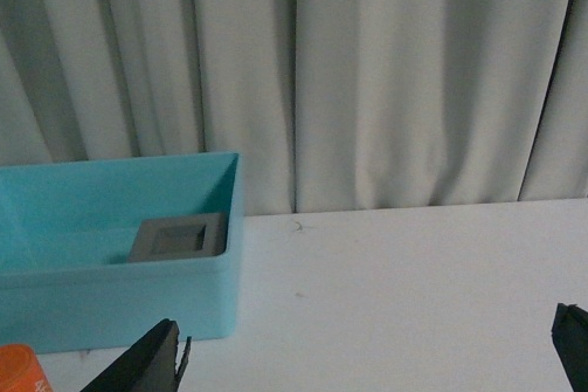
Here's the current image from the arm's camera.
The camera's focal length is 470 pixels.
Which way must you shift to be aligned with the orange cylinder: left or right?
=> That's left.
How far from the camera would you say the orange cylinder is?
=> Roughly 32.2cm from the viewpoint.
How far above or below the gripper's pointing line does the orange cylinder sit in the in-hand camera?
=> Around 19.3cm down, I think.
